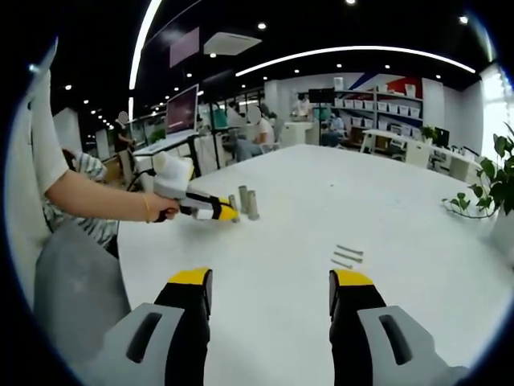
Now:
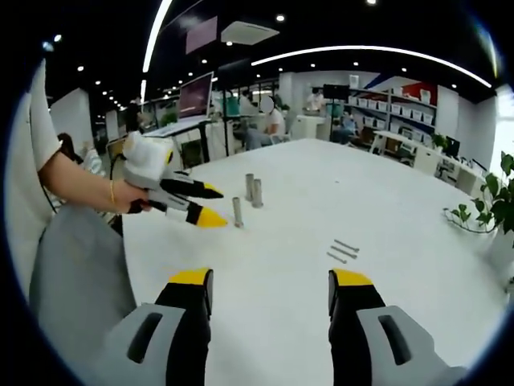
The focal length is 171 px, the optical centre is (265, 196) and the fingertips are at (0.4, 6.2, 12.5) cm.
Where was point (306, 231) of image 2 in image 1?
[305, 238]
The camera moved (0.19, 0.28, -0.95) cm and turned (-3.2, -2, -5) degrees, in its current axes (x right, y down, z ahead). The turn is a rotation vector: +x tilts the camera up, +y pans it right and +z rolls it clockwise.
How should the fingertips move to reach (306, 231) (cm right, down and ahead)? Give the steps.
In image 1: (305, 238)
Lens distortion: small
Without the rotation = (305, 238) rotated by (3.2, 2, 5) degrees = (307, 232)
Disparity in x = 307 − 306 = 1 px, too small to triangulate
Depth ≈ 32.4 cm
Right of the camera ≈ 8.1 cm
Down from the camera ≈ 6.9 cm
Offset = (right, down, depth) − fingertips = (8.1, 6.9, 32.4) − (0.4, 6.2, 12.5) = (7.7, 0.7, 19.9) cm
Between the fingers? no
